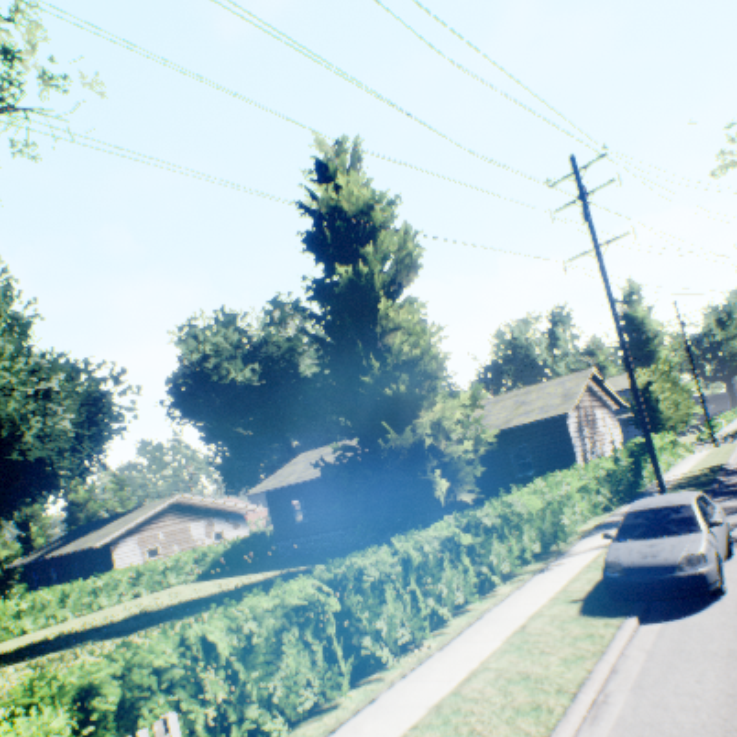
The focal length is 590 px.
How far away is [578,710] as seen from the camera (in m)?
6.63

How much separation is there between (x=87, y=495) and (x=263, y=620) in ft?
208

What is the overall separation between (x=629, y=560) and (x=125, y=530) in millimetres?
35238

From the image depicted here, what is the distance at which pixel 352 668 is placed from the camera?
10.1m

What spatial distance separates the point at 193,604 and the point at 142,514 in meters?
16.9

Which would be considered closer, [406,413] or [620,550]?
[620,550]

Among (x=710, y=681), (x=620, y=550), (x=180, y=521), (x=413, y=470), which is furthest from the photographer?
(x=180, y=521)

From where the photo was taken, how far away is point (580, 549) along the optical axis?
54.9ft

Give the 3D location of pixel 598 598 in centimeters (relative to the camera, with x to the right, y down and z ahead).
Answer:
(458, 461, 1116)

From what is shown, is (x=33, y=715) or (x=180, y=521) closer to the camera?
(x=33, y=715)

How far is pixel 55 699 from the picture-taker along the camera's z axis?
579 cm

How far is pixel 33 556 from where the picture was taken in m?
47.5

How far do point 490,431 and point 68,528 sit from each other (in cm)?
5234

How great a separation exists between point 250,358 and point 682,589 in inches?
1919

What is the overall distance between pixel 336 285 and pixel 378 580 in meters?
19.0

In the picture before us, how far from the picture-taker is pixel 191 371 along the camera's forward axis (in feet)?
167

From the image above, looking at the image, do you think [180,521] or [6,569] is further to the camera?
[6,569]

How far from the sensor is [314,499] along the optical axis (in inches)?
1402

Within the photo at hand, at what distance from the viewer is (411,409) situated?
27.5m

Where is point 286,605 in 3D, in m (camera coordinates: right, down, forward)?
(-1.28, 3.75, 8.84)

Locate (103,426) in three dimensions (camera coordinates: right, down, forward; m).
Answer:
(-19.55, 4.49, 43.34)

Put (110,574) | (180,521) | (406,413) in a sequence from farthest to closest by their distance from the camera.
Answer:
(180,521), (110,574), (406,413)

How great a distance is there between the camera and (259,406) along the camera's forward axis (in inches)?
2040
